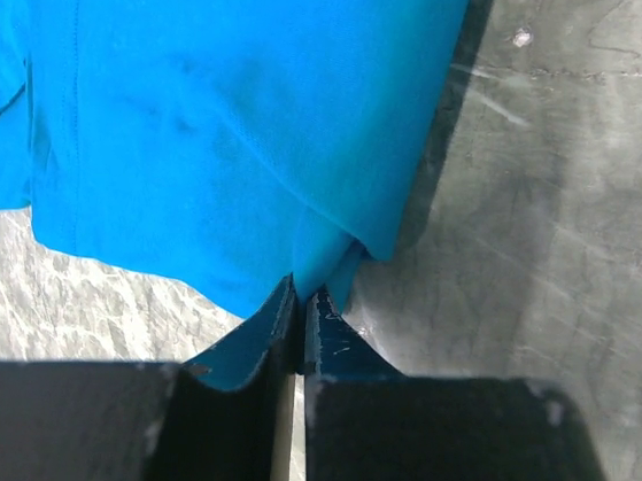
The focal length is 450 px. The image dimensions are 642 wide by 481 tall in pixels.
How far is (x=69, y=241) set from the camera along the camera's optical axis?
24.6 cm

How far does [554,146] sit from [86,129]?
20.6 cm

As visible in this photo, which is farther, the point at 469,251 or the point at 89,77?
the point at 89,77

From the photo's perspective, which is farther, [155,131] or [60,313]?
[60,313]

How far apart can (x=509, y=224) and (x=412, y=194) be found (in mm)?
31

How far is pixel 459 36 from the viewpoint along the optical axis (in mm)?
128

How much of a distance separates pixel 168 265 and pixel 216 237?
4.0cm

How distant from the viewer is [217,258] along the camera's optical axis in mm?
185

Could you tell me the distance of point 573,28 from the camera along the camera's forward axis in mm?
112

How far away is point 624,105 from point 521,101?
0.078 ft

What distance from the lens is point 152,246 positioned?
8.30 inches

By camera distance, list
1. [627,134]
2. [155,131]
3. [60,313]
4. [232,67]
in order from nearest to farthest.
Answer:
[627,134] < [232,67] < [155,131] < [60,313]

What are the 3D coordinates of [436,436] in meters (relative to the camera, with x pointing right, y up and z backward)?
(0.008, -0.013, -0.031)

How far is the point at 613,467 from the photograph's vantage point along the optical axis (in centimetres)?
12.4

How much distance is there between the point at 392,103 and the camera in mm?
131

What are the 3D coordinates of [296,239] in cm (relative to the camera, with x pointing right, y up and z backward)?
(-0.8, 0.0, -15.8)

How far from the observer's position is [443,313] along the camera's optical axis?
14.4cm

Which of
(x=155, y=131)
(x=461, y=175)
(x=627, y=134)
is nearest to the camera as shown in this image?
(x=627, y=134)

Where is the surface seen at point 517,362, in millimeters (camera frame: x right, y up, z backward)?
(59, -36, -134)

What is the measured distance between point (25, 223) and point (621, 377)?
0.33 meters

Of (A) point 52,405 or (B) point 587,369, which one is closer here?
(A) point 52,405

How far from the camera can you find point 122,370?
3.4cm

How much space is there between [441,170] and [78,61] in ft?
0.60
